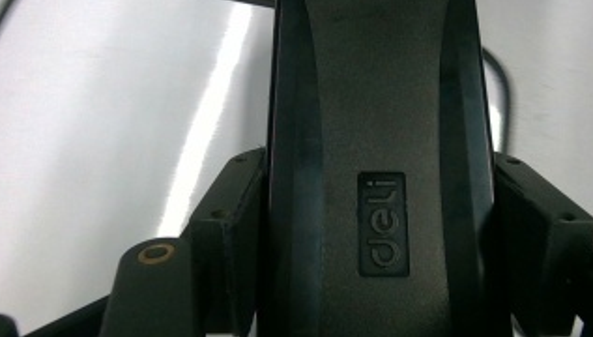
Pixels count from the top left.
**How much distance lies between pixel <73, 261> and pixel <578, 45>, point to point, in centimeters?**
16.4 cm.

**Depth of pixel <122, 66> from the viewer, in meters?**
0.128 m.

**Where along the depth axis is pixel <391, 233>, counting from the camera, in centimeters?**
7.4 cm.

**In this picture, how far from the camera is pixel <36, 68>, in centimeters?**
13.1 cm.

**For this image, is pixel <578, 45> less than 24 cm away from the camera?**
Yes.

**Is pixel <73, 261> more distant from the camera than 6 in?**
No.

